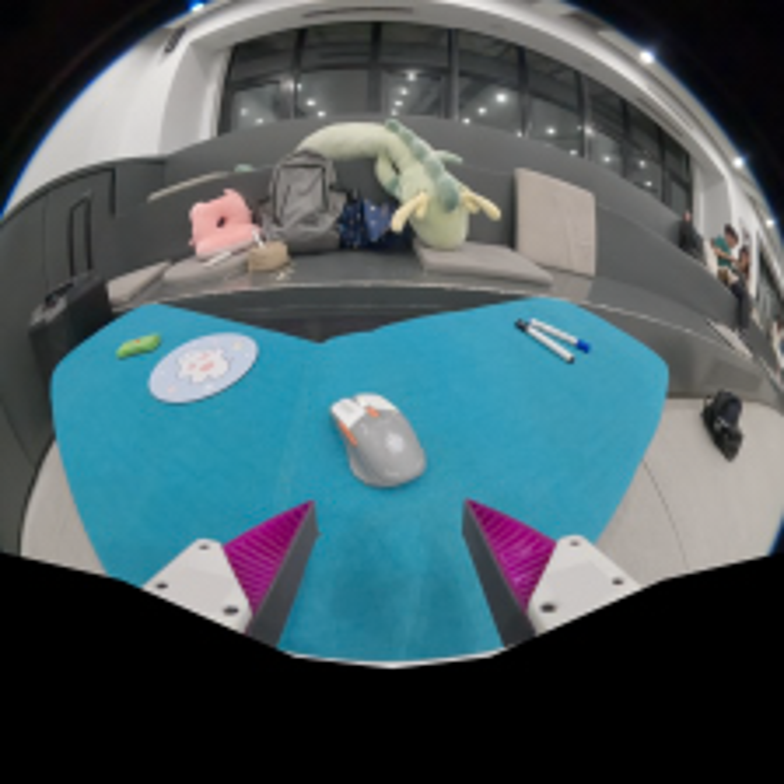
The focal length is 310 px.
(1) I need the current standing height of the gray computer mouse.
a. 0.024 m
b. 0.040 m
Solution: b
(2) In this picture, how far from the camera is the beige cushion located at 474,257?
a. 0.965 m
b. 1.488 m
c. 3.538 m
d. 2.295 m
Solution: a
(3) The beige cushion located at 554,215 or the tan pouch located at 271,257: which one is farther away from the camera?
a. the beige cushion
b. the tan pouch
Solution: a
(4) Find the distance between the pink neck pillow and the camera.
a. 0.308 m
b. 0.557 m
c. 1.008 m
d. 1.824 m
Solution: c
